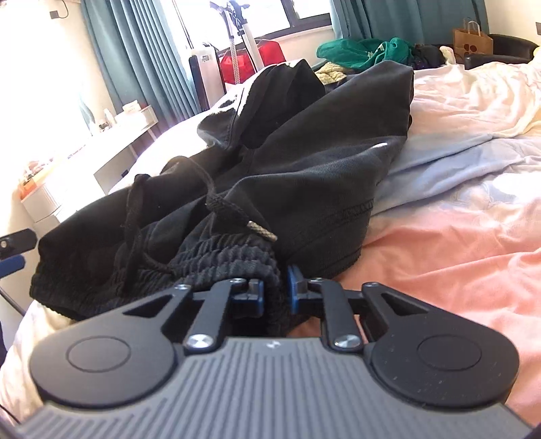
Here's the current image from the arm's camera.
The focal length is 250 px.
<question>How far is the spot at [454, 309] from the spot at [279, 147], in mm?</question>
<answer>297 mm</answer>
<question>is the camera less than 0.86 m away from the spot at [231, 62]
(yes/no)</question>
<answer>No</answer>
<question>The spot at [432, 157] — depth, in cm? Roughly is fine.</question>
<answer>28 cm</answer>
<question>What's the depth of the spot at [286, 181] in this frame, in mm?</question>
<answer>141 mm</answer>
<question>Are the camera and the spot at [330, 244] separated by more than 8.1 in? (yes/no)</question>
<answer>No</answer>
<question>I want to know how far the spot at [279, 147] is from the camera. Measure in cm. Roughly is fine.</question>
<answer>35 cm</answer>
